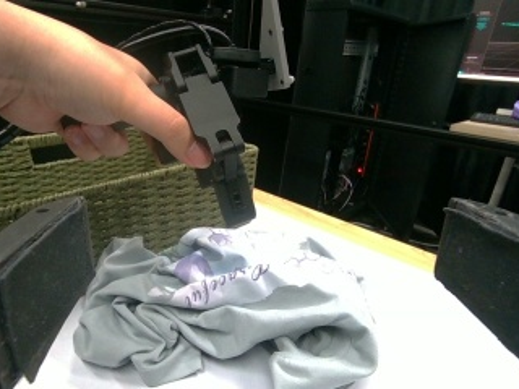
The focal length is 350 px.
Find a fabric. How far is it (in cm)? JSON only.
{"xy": [240, 289], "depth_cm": 28.5}
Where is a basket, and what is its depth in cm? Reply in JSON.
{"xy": [150, 203], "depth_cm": 40.0}
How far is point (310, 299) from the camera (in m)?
0.267
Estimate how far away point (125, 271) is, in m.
0.321
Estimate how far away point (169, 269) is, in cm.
30.8
